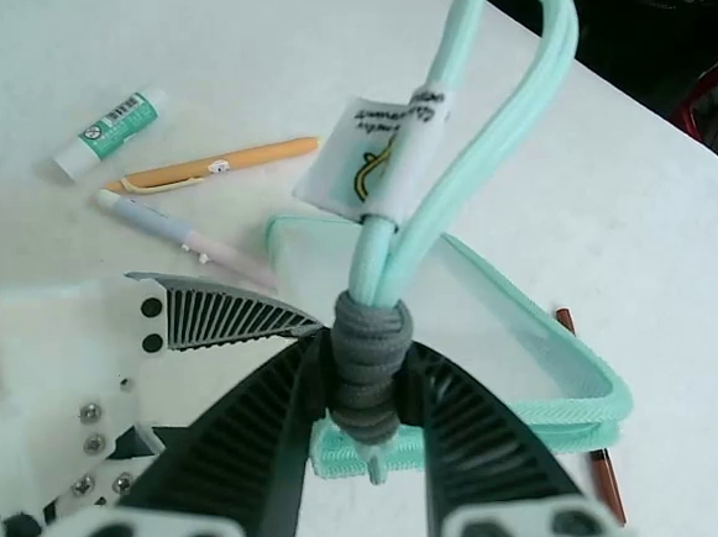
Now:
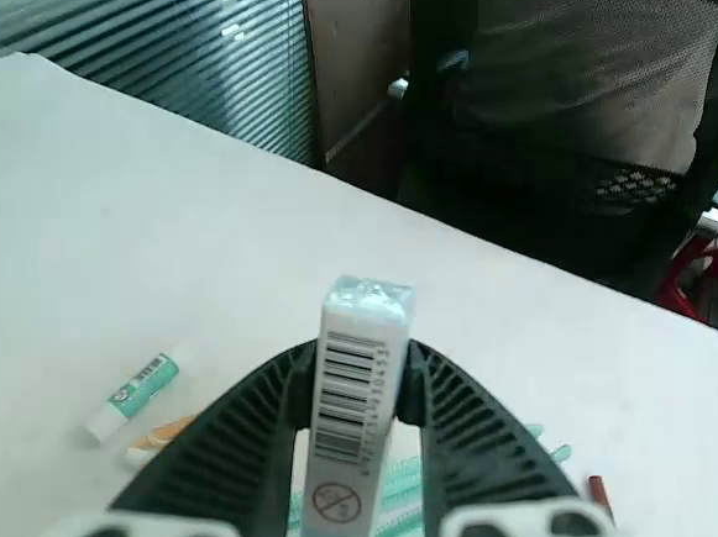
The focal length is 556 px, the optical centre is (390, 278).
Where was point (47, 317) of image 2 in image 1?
[6, 30]
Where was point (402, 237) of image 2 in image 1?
out of view
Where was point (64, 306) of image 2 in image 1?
[25, 19]
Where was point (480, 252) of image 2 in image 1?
[506, 31]
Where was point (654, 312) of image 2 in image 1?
[674, 132]
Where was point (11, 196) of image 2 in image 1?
out of view
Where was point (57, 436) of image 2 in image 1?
[24, 166]
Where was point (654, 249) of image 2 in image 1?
[688, 63]
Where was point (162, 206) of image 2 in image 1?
out of view
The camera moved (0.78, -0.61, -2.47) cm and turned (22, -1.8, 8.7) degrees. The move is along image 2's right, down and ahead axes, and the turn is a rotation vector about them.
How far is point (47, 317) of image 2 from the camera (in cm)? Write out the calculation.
In image 1: (6, 30)
Lens distortion: small
Corrected for the turn = (6, 30) rotated by (-22, 1.8, -8.7) degrees = (42, 313)
Shift in x = 42 - 47 = -5 px, too small to triangulate
Depth by eye: about 44.1 cm
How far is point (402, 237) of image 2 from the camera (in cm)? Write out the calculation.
In image 1: out of view, so can't triangulate
Depth by eye: about 55.1 cm
